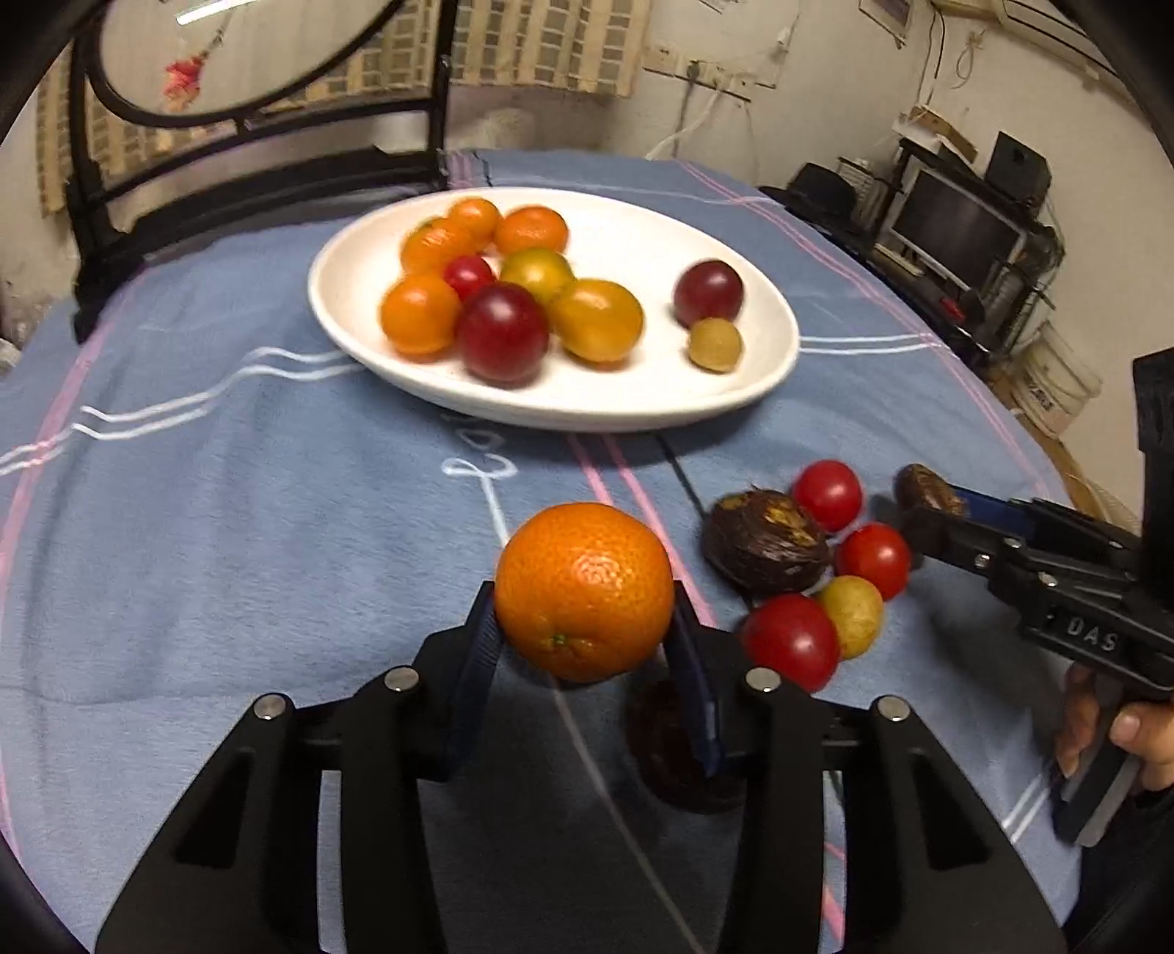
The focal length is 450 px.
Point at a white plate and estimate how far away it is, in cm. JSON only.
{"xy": [633, 246], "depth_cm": 28.5}
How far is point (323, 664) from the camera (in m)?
0.10
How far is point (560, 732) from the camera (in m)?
0.11
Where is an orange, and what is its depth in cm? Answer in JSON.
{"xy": [585, 577], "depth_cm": 9.4}
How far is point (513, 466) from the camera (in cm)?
16.0
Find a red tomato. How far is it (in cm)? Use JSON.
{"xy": [874, 551], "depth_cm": 13.6}
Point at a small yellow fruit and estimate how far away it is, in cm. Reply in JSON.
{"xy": [853, 604], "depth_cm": 12.2}
